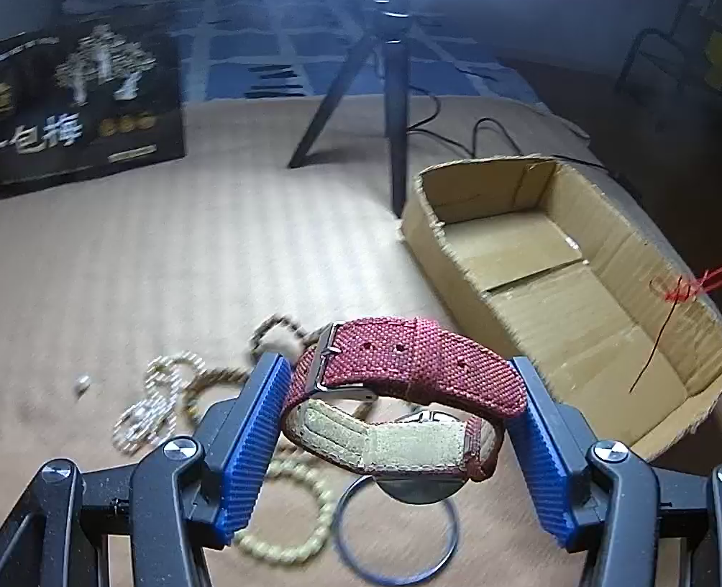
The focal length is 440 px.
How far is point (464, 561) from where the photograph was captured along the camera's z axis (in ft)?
0.700

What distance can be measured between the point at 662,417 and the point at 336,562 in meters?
0.251

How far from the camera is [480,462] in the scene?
11.0cm

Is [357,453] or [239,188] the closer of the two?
[357,453]

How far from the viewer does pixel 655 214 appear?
1031 millimetres

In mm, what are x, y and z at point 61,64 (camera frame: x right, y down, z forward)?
(-276, -196, 292)

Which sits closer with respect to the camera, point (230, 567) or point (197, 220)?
point (230, 567)

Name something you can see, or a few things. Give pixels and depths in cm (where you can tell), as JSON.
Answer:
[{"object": "yellow beaded bracelet", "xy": [291, 516]}, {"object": "thin dark round bangle", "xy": [396, 529]}, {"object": "tan ribbed bedspread", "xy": [29, 300], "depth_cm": 27.8}, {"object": "red woven-strap wristwatch", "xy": [404, 372], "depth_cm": 8.7}, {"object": "pale pearl-like bead strand", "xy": [151, 408]}]

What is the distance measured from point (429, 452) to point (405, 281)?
0.234 metres

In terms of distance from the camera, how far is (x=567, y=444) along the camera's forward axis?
7.8 cm

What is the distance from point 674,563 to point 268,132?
53.6cm

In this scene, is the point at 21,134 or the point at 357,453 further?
the point at 21,134

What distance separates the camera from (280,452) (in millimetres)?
243

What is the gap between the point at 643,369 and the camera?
297mm

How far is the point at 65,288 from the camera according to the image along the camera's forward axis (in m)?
0.292

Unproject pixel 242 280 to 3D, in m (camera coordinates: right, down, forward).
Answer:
(-0.088, -0.008, 0.323)

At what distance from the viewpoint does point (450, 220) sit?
37.9 cm

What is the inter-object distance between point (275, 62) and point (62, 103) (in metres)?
0.377
